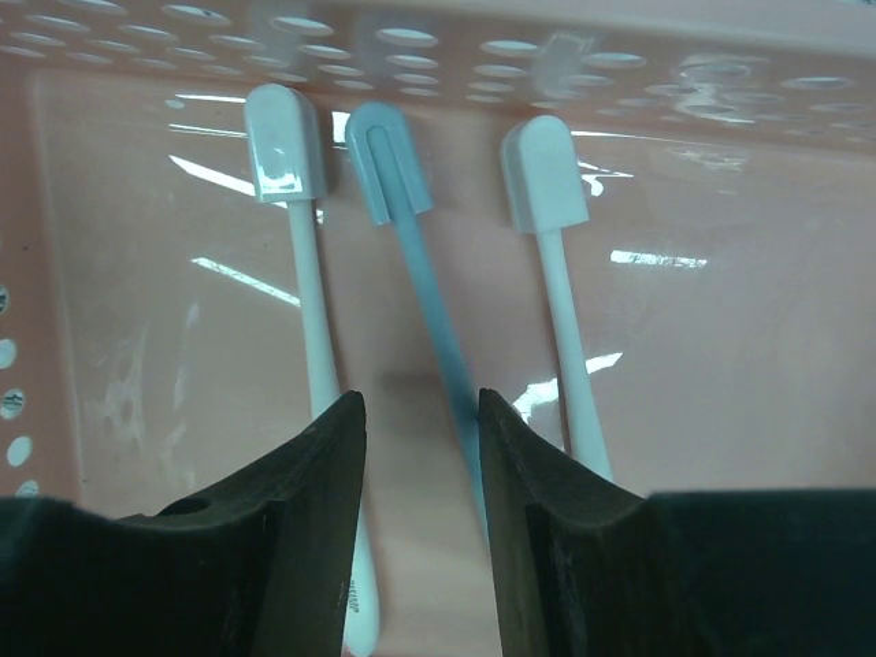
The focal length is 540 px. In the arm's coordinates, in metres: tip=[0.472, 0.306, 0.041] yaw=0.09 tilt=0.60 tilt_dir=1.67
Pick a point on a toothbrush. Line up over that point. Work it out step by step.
Toothbrush: at (281, 117)
Going straight down, the gripper lands at: (423, 385)
Offset right in the picture ≈ -0.029 m
Offset up in the picture ≈ 0.074 m
Picture right, in the arm's axes = (cos(yaw), sin(yaw)) = (cos(0.09), sin(0.09)) = (0.996, 0.090)
Picture up, in the arm's axes = (-sin(yaw), cos(yaw)) = (-0.090, 0.996)
Move = offset right × picture right + offset up × picture up = -0.029 × (0.996, 0.090) + 0.074 × (-0.090, 0.996) = (-0.036, 0.071) m
New position = tip + move = (0.472, 0.306) + (-0.036, 0.071) = (0.436, 0.377) m
Length of the move = √((-0.036)² + 0.071²) = 0.080 m
Lined up to begin with (within 0.02 m)? 0.080 ≥ 0.02, so no
